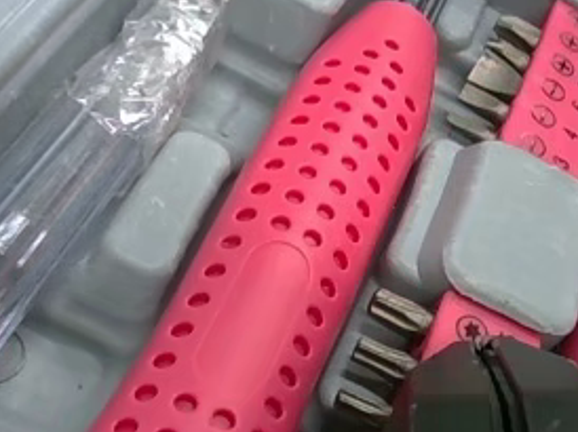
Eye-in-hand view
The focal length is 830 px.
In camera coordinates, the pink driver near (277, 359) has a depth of 0.10 meters.
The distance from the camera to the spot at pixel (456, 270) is 0.11 meters.
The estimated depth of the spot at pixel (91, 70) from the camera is 0.12 meters.
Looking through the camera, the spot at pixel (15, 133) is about 0.11 meters away.
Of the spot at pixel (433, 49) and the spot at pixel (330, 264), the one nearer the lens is the spot at pixel (330, 264).
